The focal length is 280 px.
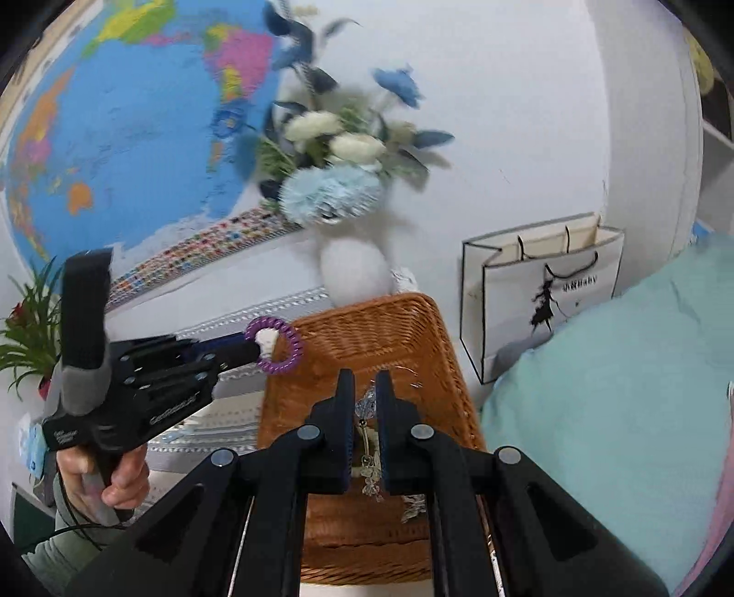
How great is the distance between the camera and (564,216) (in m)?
0.438

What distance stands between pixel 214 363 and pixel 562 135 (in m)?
0.597

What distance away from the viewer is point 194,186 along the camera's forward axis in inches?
13.83

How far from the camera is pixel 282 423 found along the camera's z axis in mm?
255

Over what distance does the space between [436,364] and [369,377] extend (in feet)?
0.284

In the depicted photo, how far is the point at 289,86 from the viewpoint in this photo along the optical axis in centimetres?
28.7

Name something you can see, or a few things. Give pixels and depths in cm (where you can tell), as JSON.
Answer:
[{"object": "teal quilt", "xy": [619, 391]}, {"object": "world map", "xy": [114, 137]}, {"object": "silver crystal-bead bracelet", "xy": [367, 450]}, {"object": "white paper bag", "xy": [545, 299], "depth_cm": 42.9}]

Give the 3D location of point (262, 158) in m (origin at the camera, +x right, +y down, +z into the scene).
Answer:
(-0.138, -0.195, 0.320)

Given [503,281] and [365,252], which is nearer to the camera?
[365,252]

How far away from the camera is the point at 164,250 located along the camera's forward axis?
1.329 feet

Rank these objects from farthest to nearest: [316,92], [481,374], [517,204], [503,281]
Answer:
1. [481,374]
2. [517,204]
3. [503,281]
4. [316,92]

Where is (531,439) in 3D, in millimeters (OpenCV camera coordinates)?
(151, 123, 205)

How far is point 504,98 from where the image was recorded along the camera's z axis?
31.2 centimetres

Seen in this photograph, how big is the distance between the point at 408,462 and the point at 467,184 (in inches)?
17.19

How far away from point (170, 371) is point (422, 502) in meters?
0.217

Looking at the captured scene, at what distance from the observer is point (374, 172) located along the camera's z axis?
27.8 cm

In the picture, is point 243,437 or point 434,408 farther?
point 243,437

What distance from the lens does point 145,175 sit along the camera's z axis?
1.043 ft
